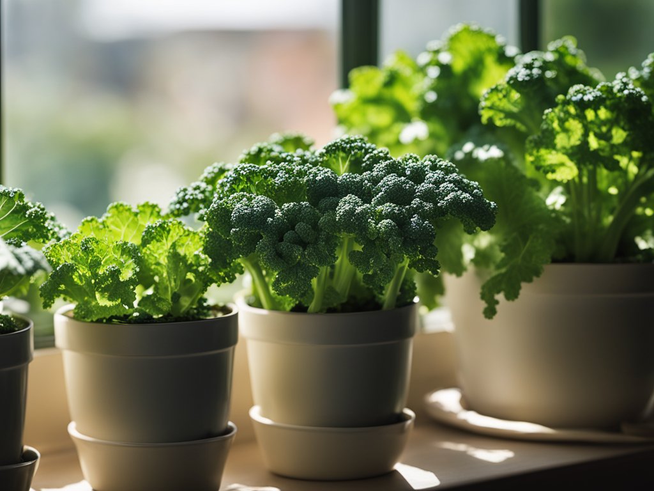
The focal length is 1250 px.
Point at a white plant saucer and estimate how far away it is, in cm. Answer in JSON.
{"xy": [331, 449], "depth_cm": 87.0}
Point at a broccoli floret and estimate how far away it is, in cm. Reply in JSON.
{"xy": [339, 224], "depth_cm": 79.4}
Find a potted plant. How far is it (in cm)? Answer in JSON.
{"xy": [329, 272], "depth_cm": 89.3}
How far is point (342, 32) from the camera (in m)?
1.13
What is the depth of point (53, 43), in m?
1.01
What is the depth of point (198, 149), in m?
1.10
